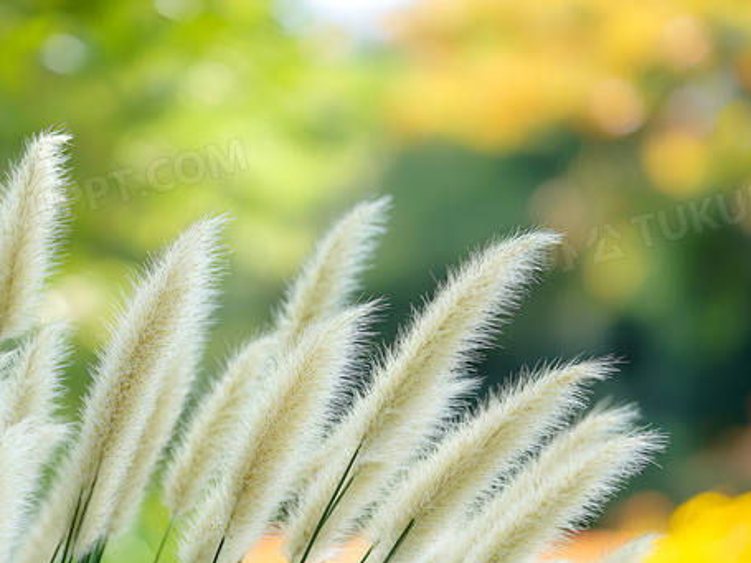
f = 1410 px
Input: Tell me the actual length of the white fluffy grass plume at pixel (134, 378).
Output: 140mm.
